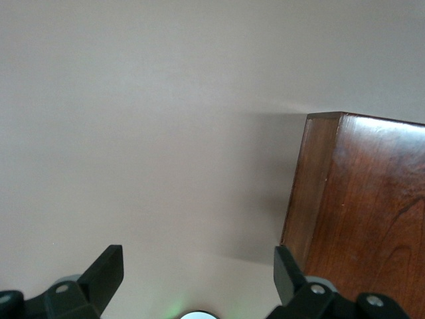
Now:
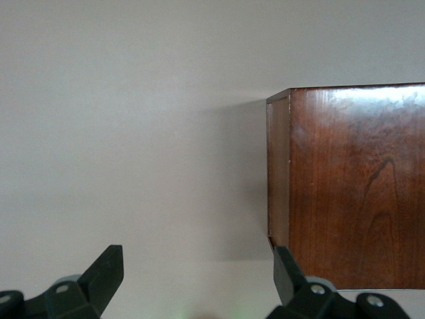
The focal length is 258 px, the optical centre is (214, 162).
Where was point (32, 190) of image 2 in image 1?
[68, 155]
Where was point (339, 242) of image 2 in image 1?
[355, 265]
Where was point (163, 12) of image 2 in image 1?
[226, 12]
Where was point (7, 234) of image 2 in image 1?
[37, 191]
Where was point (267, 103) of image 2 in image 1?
[308, 118]
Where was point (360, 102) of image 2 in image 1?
[406, 137]
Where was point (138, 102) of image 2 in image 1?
[184, 92]
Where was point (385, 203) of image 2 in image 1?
[409, 237]
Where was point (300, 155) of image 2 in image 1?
[337, 176]
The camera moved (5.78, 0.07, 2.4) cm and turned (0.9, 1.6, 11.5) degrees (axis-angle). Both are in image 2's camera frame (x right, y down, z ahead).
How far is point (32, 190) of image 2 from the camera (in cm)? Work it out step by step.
In image 1: (68, 155)
Lens distortion: small
With the camera's turn undone = (68, 155) rotated by (-0.9, -1.6, -11.5) degrees = (60, 189)
Shift in x = 60 - 32 = 28 px
Pixels from centre = 60 - 214 = -154 px
Depth = (focal length * move right - pixels from centre * move ahead) / shift = (258 * 5.78 - (-154) * 2.4) / 28 = (1491.24 - (-369.6)) / 28 = 1860.84 / 28 = 66.5 cm
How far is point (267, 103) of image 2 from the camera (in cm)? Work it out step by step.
In image 1: (308, 118)
Lens distortion: small
With the camera's turn undone = (308, 118) rotated by (-0.9, -1.6, -11.5) degrees = (290, 106)
Shift in x = 290 - 267 = 23 px
Pixels from centre = 290 - 214 = 76 px
Depth = (focal length * move right - pixels from centre * move ahead) / shift = (258 * 5.78 - 76 * 2.4) / 23 = (1491.24 - 182.4) / 23 = 1308.84 / 23 = 56.9 cm
